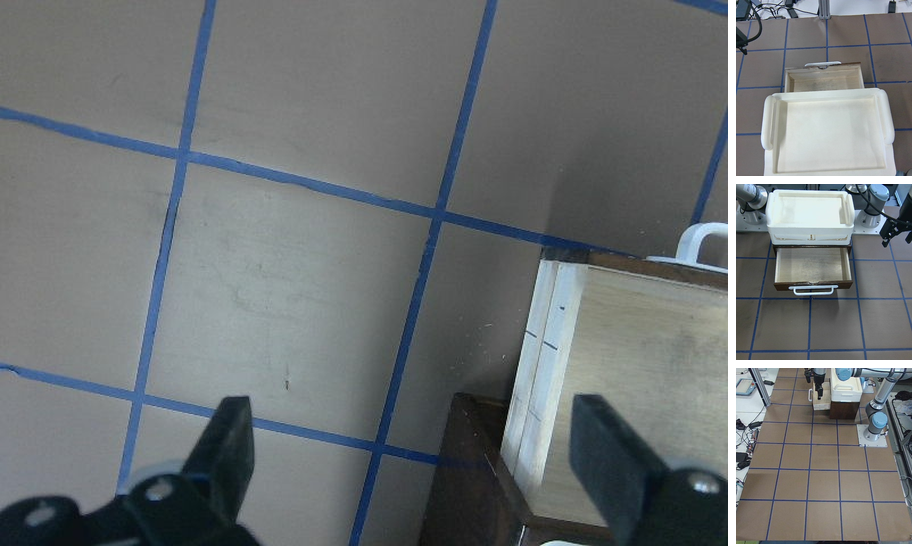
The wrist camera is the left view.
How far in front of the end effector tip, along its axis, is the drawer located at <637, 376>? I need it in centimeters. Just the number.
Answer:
22.5
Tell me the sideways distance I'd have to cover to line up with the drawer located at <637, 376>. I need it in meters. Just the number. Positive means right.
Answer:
0.179
